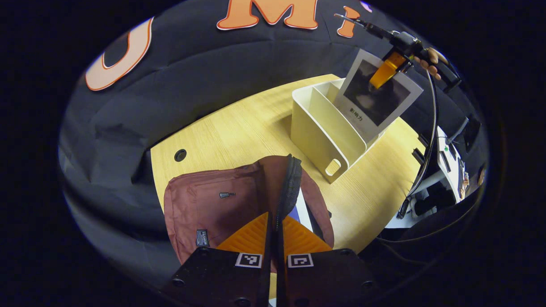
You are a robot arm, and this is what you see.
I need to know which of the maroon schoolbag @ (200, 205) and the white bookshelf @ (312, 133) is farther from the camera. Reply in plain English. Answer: My answer is the white bookshelf.
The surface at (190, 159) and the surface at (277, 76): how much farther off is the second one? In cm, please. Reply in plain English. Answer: It's 10.4 centimeters farther away.
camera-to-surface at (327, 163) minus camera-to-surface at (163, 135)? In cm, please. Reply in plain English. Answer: I'd say -9.7 centimeters.
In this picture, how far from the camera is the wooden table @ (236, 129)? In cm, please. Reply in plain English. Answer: 51.5 centimeters or so.
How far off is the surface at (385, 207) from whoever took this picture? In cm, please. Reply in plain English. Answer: That's 35.1 centimeters.
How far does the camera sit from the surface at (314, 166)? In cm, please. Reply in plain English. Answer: The surface at (314, 166) sits about 43.6 centimeters away.
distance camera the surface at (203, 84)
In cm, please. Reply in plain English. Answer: The camera is 38.3 centimeters from the surface at (203, 84).
